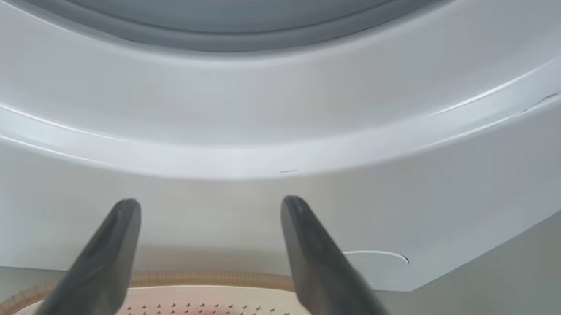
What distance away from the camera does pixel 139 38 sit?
0.158 meters

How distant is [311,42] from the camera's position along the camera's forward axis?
0.556 ft

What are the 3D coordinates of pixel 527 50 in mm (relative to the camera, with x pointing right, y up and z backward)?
(111, 49, -184)

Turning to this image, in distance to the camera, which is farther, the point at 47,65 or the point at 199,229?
the point at 199,229

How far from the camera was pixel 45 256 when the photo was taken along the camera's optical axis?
0.318m

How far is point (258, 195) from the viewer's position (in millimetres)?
245

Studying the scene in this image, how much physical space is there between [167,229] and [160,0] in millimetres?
182

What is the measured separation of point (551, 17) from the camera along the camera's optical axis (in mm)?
172

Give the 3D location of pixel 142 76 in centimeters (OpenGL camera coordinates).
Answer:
(-7.1, 4.1, -17.4)

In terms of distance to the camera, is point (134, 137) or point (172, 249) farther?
point (172, 249)

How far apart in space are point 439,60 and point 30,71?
201 mm

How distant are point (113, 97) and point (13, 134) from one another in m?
0.065

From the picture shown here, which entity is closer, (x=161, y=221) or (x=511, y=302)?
(x=161, y=221)

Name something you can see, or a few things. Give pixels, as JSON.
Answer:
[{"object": "grey rubber ring", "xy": [210, 5]}]

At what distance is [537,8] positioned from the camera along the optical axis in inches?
6.63

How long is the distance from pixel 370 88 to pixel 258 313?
22.3cm

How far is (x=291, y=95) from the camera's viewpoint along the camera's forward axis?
0.197 metres

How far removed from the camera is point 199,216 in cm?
26.7
